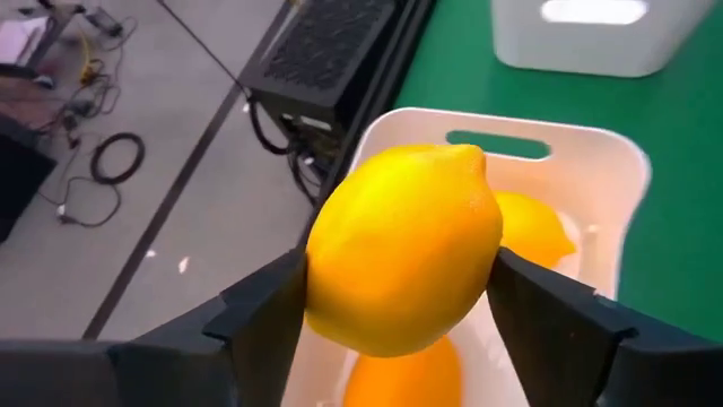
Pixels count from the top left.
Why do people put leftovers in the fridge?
The cold slows the growth of germs, so the food keeps longer.
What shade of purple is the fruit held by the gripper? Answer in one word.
Yellow
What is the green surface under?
The green surface is under the white plastic bins.
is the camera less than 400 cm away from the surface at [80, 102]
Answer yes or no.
Yes
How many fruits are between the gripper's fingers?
There is one fruit between the gripper's fingers.
